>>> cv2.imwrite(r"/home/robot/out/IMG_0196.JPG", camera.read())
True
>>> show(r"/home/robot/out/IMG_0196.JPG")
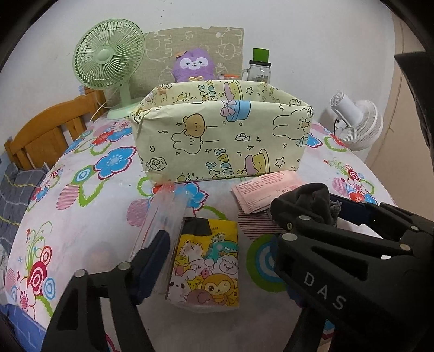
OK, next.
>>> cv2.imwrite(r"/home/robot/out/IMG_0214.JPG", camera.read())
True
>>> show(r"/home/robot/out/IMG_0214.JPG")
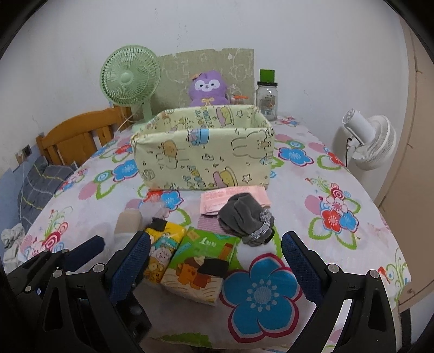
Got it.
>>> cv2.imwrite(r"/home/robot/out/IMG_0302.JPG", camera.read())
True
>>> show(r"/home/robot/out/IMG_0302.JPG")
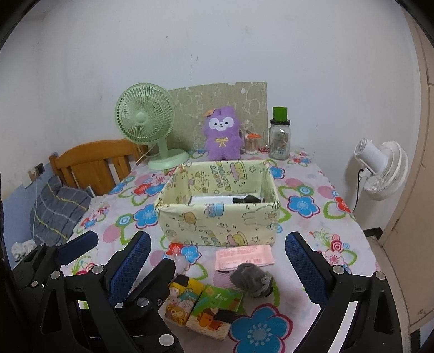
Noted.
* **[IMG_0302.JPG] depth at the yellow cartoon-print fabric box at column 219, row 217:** 247 mm.
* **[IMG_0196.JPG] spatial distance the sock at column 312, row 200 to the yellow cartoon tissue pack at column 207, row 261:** 88 mm.
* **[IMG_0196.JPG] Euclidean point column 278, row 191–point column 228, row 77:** 460 mm.
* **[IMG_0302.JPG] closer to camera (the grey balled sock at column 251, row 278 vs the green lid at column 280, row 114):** The grey balled sock.
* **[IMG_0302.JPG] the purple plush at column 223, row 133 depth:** 597 mm.
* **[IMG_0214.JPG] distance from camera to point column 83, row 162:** 799 mm.
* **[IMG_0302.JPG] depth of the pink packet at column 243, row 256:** 248 mm.
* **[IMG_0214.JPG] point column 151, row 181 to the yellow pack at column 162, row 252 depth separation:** 96 mm.
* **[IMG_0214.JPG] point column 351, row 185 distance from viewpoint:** 240 mm.
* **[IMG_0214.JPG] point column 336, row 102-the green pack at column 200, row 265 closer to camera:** The green pack at column 200, row 265.
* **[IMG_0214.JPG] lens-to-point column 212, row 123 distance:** 329 mm.
